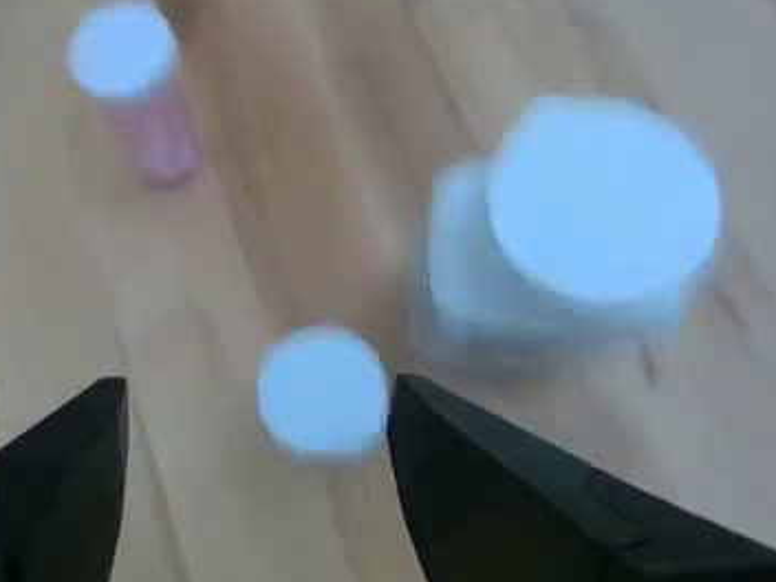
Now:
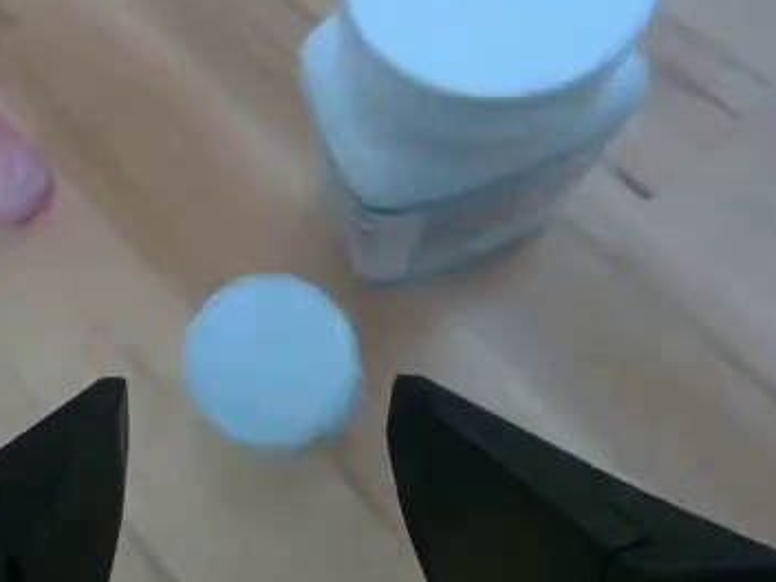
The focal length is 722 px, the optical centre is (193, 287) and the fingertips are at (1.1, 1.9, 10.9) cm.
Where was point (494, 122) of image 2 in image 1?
[553, 306]
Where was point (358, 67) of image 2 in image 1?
[475, 227]
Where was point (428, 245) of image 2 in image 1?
[471, 352]
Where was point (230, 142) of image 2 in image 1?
[352, 196]
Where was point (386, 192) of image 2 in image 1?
[456, 305]
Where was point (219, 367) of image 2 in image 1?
[288, 385]
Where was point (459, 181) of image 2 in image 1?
[513, 321]
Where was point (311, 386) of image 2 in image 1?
[348, 427]
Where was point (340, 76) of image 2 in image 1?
[459, 223]
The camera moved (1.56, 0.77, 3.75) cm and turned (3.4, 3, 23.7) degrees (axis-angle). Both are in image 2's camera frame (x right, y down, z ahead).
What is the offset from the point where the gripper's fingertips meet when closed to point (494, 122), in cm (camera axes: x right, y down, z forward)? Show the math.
Same point in image 1: (553, 306)
Lens distortion: small
Corrected for the turn = (553, 306) rotated by (-3.4, -3, -23.7) degrees = (494, 212)
Disparity in y = 212 - 122 = 90 px
Pixels from centre = 212 - 287 = -75 px
Depth = (focal length * move down - pixels from centre * move ahead) / disparity = (722 * 0.77 - (-75) * 3.75) / 90 = (555.94 - (-281.25)) / 90 = 837.19 / 90 = 9.3 cm
Right of the camera = (x - centre x) * depth / focal length = (494 - 193) * 9.3 / 722 = 3.9 cm
Down from the camera = (y - centre y) * depth / focal length = (122 - 287) * 9.3 / 722 = -2.1 cm
From the fingertips = (right, down, depth) - fingertips = (3.9, -2.1, 9.3) - (1.1, 1.9, 10.9) = (2.8, -4.0, -1.6) cm
Would the fingertips close on that exact spot? no
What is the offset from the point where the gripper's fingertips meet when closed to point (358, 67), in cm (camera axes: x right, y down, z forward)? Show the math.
Same point in image 1: (475, 227)
Lens distortion: small
Corrected for the turn = (475, 227) rotated by (-3.4, -3, -23.7) degrees = (394, 172)
Disparity in y = 172 - 67 = 105 px
Pixels from centre = 172 - 287 = -115 px
Depth = (focal length * move down - pixels from centre * move ahead) / disparity = (722 * 0.77 - (-115) * 3.75) / 105 = (555.94 - (-431.25)) / 105 = 987.19 / 105 = 9.4 cm
Right of the camera = (x - centre x) * depth / focal length = (358 - 193) * 9.4 / 722 = 2.1 cm
Down from the camera = (y - centre y) * depth / focal length = (67 - 287) * 9.4 / 722 = -2.9 cm
From the fingertips = (right, down, depth) - fingertips = (2.1, -2.9, 9.4) - (1.1, 1.9, 10.9) = (1.0, -4.8, -1.5) cm
Would the fingertips close on that exact spot? no
